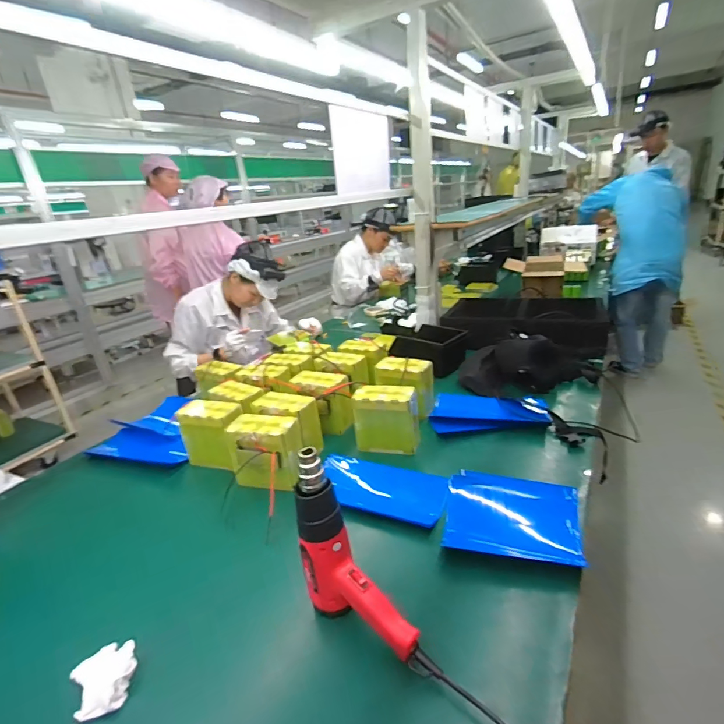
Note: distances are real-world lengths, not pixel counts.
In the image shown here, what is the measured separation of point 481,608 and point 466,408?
22.60 inches

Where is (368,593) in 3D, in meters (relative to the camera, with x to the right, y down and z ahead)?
(0.009, 0.312, 0.553)

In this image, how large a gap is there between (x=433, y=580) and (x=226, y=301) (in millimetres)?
1427

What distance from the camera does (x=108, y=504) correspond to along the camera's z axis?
0.957 meters

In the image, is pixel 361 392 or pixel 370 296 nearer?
pixel 361 392

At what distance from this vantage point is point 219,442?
96.4 cm

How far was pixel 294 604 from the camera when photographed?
0.738 metres

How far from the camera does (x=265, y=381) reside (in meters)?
1.153

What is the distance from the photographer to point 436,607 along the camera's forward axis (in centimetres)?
62.6

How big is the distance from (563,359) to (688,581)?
0.950m

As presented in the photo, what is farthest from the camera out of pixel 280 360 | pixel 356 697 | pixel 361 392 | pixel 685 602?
pixel 685 602

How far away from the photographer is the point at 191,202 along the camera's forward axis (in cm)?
220.2

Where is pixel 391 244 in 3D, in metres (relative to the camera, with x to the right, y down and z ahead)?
(0.183, -0.714, 2.578)

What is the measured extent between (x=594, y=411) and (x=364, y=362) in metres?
0.612

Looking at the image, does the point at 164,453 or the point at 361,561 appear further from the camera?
the point at 164,453

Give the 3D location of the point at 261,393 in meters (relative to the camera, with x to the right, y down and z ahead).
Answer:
(-0.252, 0.081, 1.062)

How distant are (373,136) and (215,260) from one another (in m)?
1.318

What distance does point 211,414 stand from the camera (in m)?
0.977

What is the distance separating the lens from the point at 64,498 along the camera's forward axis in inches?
39.83

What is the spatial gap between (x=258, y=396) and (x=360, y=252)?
1.541 metres

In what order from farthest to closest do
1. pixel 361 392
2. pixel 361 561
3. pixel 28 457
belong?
pixel 28 457 > pixel 361 392 > pixel 361 561

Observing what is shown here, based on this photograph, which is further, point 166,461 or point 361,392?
point 166,461

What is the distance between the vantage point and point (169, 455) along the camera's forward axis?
1.099 meters
